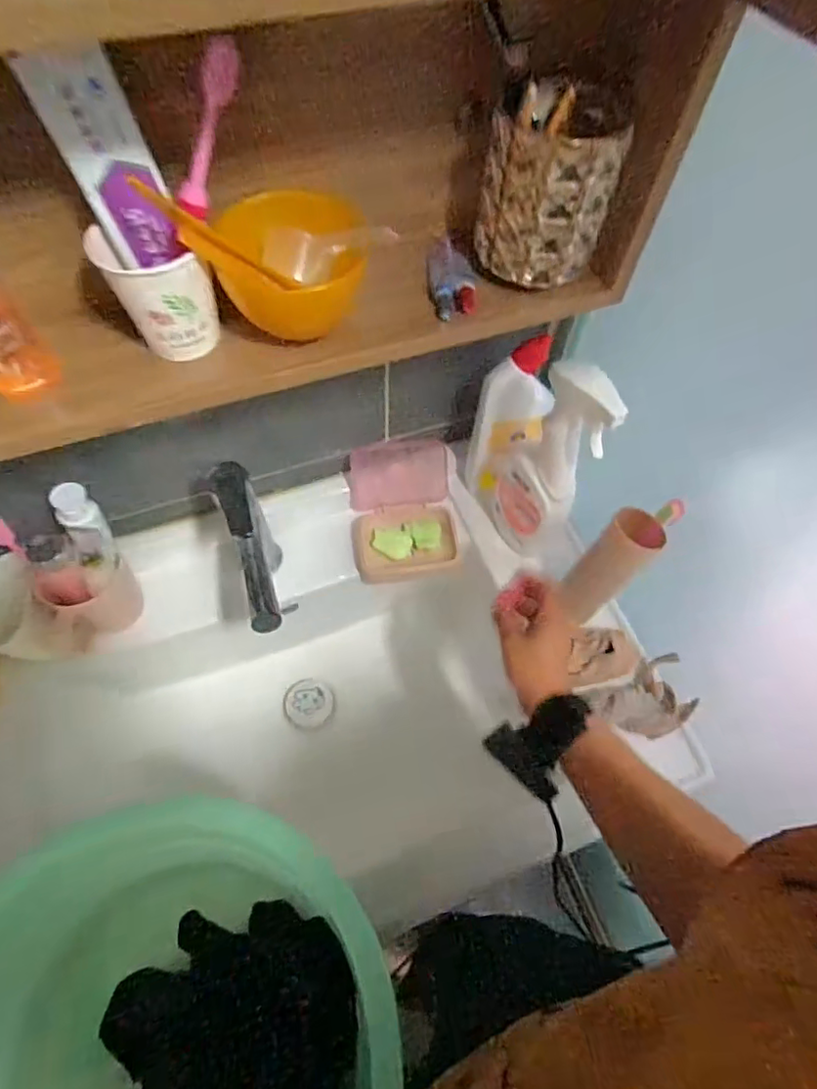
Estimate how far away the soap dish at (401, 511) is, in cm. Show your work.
Opposite edges: (401, 440), (401, 581)
True size ≈ 17.8 cm
Size in pixels = 581 - 440 = 141 px
Focal length ≈ 570 px
Depth = focal length * true size / size in pixels = 570 * 17.8 / 141 = 72.0 cm
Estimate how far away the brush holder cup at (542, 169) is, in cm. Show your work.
Opposite edges: (576, 79), (513, 287)
True size ≈ 15.8 cm
Size in pixels = sqrt((576 - 513)^2 + (287 - 79)^2) = 217 px
Depth = focal length * true size / size in pixels = 570 * 15.8 / 217 = 41.5 cm
